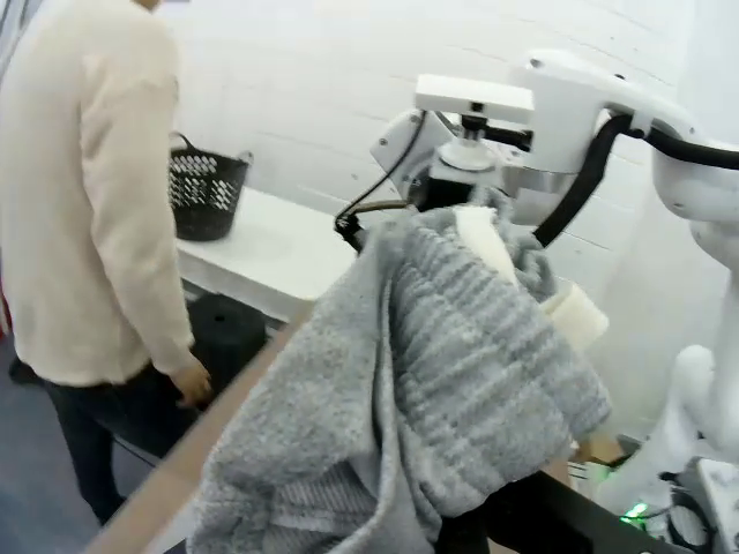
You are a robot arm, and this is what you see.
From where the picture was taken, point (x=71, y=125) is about 0.36 meters away.
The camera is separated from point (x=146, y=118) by 0.39 meters.
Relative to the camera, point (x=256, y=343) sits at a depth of 1.22 meters.
